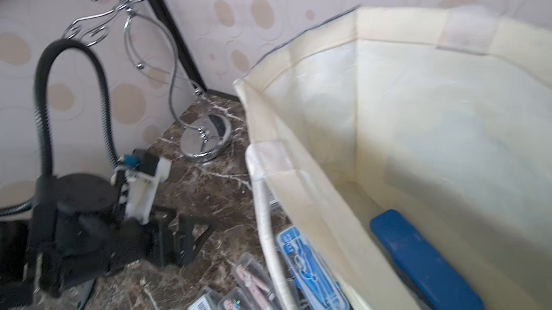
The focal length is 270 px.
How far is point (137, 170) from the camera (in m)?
0.355
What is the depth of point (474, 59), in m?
0.237
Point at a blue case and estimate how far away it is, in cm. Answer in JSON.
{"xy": [444, 288], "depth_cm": 33.2}
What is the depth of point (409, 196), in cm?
38.4
